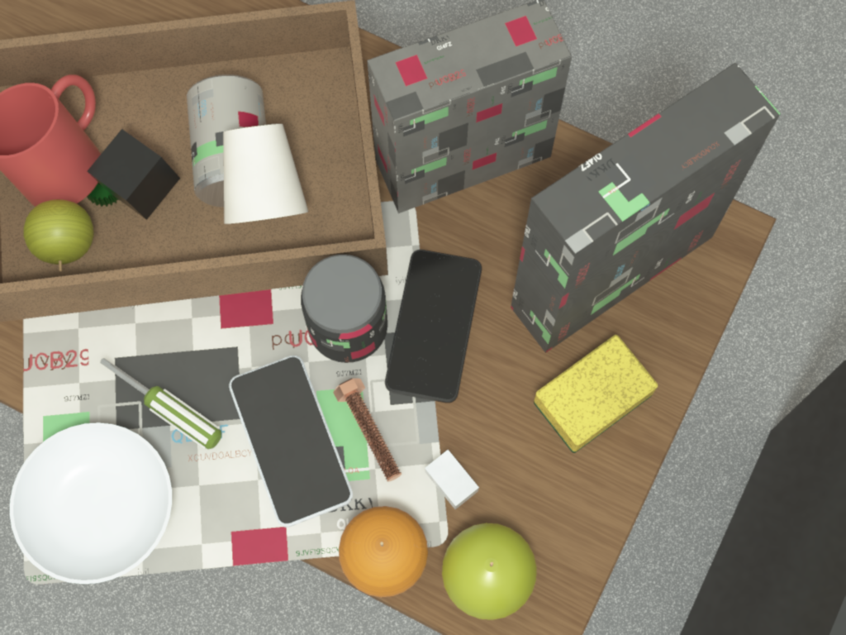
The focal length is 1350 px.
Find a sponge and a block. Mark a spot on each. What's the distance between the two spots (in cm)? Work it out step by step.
Sponge: pixel (595, 393), depth: about 123.3 cm
Block: pixel (451, 479), depth: about 122.6 cm
Difference in the image plane: about 15.3 cm
Depth difference = 123.3 - 122.6 = 0.7 cm
Distance = sqrt(difference in the image plane^2 + depth difference^2) = sqrt(15.3^2 + 0.7^2) = 15.3 cm
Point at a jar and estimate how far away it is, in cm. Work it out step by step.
Position in the image: (344, 308)
Edge pixels: (304, 318), (385, 298)
Size in the image = sqrt((385 - 304)^2 + (318 - 298)^2) = 83 px
Real size: about 7.6 cm
Depth = focal length * real size / size in the image = 1350 * 7.6 / 83 = 123.6 cm
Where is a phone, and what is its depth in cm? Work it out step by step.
Position in the image: (290, 441)
Edge pixels: (262, 366), (318, 515)
Size in the image = sqrt((318 - 262)^2 + (515 - 366)^2) = 159 px
Real size: about 15.0 cm
Depth = focal length * real size / size in the image = 1350 * 15.0 / 159 = 127.4 cm
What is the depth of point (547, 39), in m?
1.157
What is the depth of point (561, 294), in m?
1.124
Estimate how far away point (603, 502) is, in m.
1.238
